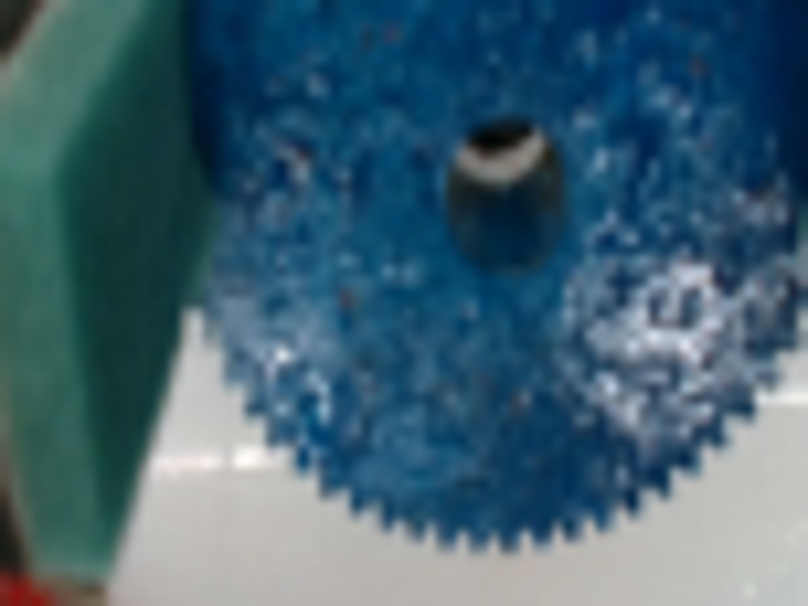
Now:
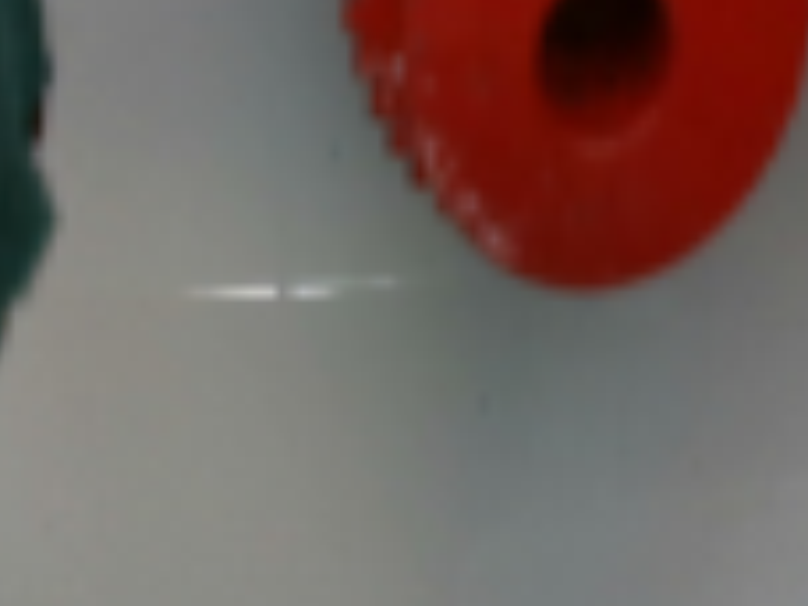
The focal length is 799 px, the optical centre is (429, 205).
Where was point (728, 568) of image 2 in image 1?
out of view
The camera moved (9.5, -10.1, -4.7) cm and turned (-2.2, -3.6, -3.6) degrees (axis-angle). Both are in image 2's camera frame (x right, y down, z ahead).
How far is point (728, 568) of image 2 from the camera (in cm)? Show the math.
Match in image 1: out of view, so can't triangulate
Estimated depth ≈ 44.6 cm
